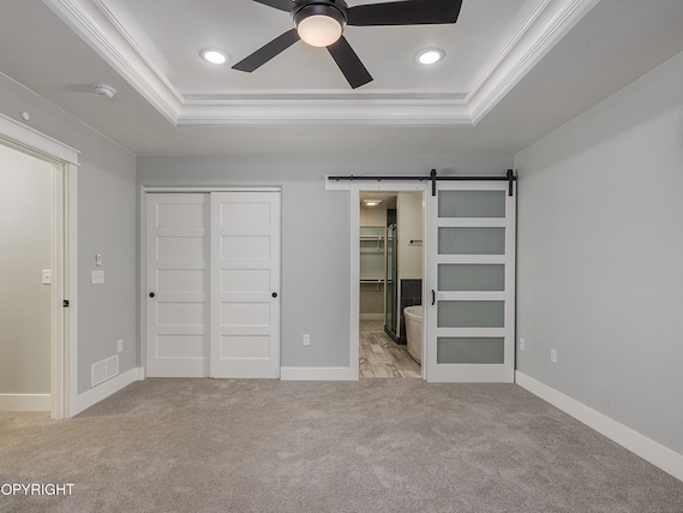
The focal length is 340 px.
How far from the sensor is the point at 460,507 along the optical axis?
1.77m

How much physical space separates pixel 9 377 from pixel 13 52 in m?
2.54

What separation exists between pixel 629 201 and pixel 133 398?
425cm

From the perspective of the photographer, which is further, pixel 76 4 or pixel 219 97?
pixel 219 97

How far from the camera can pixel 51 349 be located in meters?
2.68

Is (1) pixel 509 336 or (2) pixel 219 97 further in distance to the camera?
(1) pixel 509 336

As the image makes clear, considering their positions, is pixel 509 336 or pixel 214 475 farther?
pixel 509 336

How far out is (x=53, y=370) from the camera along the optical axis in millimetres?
2623

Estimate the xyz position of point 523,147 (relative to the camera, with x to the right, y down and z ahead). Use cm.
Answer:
(182, -110, 349)

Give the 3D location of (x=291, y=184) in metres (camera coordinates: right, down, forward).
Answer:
(-0.55, -0.78, 3.63)

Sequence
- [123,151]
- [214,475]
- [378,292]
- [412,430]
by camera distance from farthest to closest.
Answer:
[378,292]
[123,151]
[412,430]
[214,475]

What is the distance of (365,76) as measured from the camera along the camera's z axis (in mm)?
1928

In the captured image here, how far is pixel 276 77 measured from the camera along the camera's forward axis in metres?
2.46

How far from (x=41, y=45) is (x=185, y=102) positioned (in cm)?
107

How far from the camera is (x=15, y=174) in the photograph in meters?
2.68

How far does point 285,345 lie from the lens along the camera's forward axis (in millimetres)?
3618

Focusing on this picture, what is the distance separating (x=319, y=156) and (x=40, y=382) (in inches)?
128

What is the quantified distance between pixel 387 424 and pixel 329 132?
97.4 inches

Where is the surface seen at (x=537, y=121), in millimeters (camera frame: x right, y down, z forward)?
(1602, -1105, 2867)

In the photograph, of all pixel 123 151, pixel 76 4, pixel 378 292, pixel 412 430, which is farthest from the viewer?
pixel 378 292

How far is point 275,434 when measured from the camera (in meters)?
2.45

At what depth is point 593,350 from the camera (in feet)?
8.75

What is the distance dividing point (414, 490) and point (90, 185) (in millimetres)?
3385
